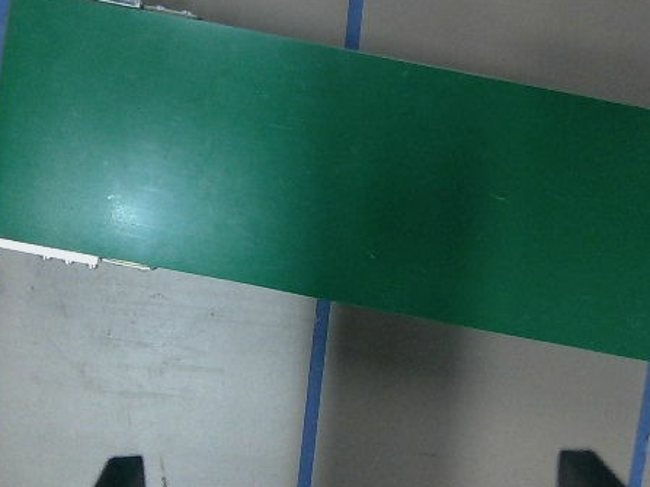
| depth difference (the surface at (515, 368) farther than the surface at (434, 231)) (centimetres) | 8.2 |
| true distance the surface at (173, 76) to the surface at (442, 61) (centimetres) | 18.7 |
| deeper object, the surface at (442, 61) vs the surface at (422, 74) | surface at (442, 61) |
| the surface at (525, 202) depth from viewpoint (centimetres) | 41.1 |
